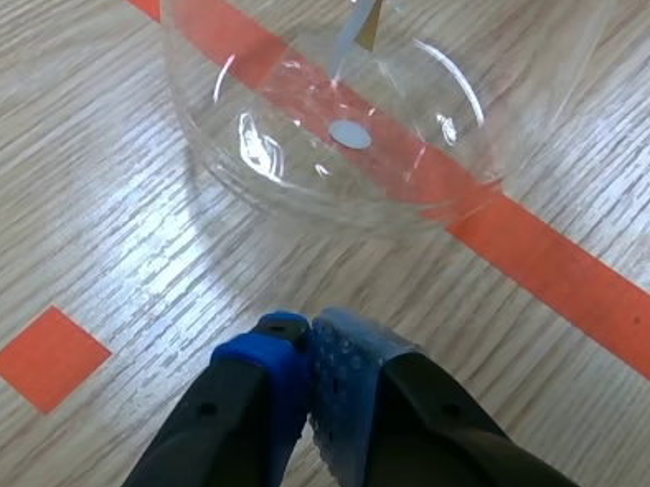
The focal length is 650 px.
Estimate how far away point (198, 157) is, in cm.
17.3
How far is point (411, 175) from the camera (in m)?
0.171
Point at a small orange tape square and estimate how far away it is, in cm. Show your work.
Position in the image: (50, 359)
Endpoints: (18, 390), (80, 328)
Apparent size = sqrt((80 - 18)^2 + (390 - 328)^2) = 88 px
Real size ≈ 1.9 cm
Depth = focal length * real size / apparent size = 650 * 1.9 / 88 = 14.0 cm
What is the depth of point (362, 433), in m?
0.102
